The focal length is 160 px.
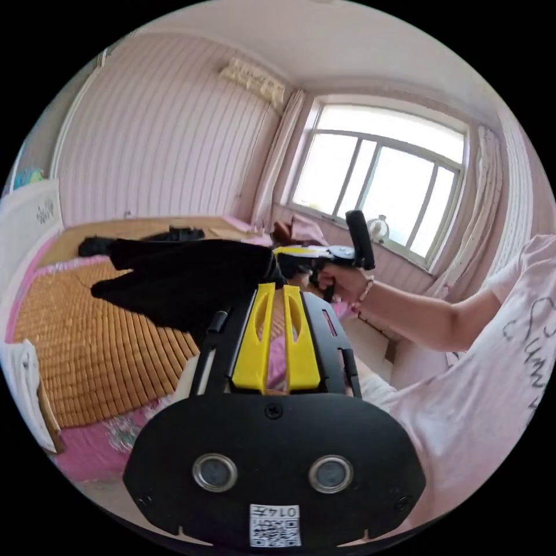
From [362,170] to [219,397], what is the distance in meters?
2.804

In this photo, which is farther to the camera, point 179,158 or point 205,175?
point 205,175

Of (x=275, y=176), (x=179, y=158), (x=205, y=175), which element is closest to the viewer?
(x=179, y=158)

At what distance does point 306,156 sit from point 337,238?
1625 millimetres

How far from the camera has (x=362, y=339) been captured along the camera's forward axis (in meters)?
1.799

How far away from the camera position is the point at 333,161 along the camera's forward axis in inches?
83.16

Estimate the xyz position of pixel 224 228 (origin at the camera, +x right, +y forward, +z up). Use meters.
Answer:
(-0.707, 1.931, 0.699)

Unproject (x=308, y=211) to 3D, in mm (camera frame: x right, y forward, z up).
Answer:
(465, 2509, 1193)

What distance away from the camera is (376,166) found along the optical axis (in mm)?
1760

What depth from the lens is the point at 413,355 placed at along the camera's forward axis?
1.224 m

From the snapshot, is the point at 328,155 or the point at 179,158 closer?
the point at 179,158

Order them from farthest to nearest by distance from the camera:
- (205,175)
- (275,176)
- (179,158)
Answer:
1. (275,176)
2. (205,175)
3. (179,158)

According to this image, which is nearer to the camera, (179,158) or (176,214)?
(179,158)

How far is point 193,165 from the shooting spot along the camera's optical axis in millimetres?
1713

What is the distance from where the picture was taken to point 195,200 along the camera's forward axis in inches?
80.42

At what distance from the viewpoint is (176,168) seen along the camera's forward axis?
1.572 m

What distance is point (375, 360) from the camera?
1516 mm

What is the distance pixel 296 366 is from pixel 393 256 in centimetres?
218.8

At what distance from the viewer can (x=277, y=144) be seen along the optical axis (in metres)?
2.172

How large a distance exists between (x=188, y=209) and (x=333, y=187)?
7.369ft

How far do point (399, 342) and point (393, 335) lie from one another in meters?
0.134

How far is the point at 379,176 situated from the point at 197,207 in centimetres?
272.5

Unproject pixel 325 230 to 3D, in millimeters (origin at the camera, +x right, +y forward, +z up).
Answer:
(677, 2291, 792)
